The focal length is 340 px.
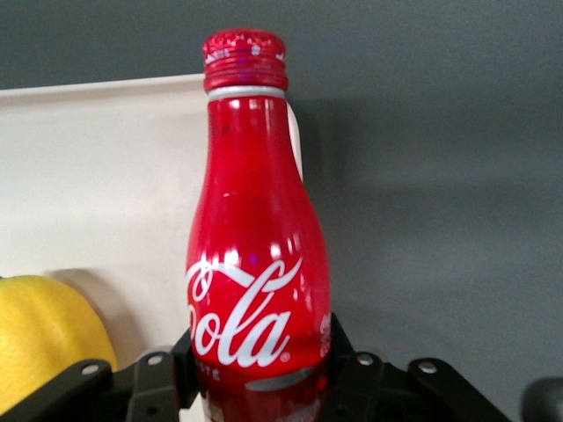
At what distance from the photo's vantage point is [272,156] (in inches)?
4.10

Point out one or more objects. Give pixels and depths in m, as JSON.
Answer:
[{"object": "coke bottle", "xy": [254, 265], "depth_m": 0.098}]

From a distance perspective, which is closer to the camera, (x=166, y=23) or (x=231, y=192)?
(x=231, y=192)

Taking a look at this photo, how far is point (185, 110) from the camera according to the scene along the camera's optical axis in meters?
0.19

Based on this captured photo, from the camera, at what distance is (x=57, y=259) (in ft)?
0.62

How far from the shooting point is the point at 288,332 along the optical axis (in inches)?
4.02

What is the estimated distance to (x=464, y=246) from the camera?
0.20 m

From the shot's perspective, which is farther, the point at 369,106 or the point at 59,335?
the point at 369,106

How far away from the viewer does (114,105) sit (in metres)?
0.19

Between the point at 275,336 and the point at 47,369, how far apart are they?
11.3 centimetres

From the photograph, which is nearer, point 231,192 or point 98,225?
point 231,192

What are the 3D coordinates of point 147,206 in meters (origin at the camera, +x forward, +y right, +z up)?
(0.190, -0.078, 0.003)

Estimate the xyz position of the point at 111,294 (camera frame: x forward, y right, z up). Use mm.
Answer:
(192, -99, -48)

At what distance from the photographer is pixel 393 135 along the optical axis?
18.9cm

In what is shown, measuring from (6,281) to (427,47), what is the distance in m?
0.25

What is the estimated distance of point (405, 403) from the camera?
94mm

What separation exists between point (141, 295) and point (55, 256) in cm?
5.3

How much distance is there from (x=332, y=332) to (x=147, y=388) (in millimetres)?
66
